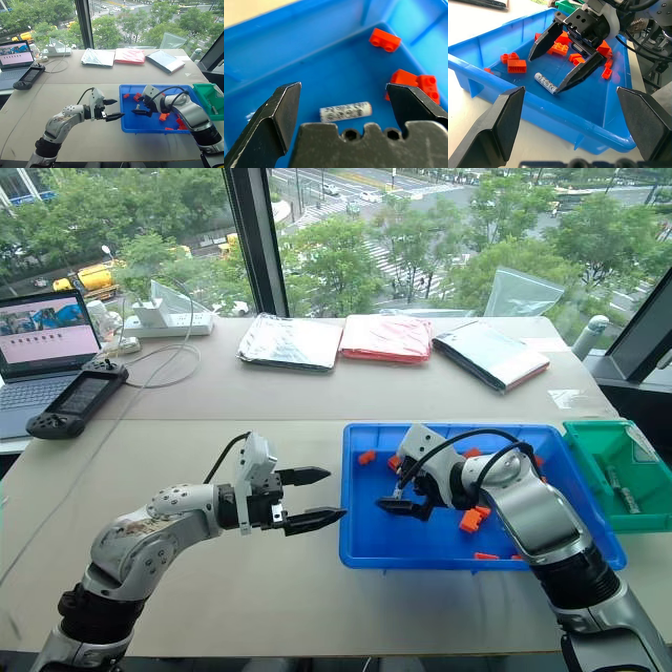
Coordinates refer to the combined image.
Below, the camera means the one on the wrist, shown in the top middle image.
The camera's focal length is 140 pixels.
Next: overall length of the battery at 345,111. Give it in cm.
Roughly 4.9 cm at its longest.

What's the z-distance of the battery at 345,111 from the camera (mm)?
About 127 mm from the camera.

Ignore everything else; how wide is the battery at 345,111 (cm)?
Best guess: 1.3 cm.

